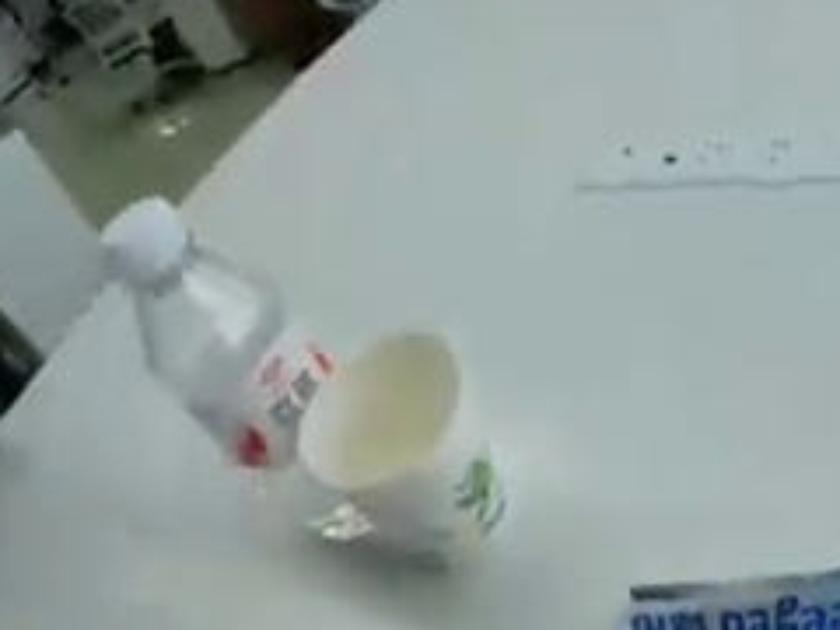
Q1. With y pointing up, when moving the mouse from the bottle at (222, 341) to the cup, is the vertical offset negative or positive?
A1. Negative

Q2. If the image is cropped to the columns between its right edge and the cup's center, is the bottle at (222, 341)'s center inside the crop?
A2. No

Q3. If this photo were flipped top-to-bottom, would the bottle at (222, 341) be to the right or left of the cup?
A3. Left

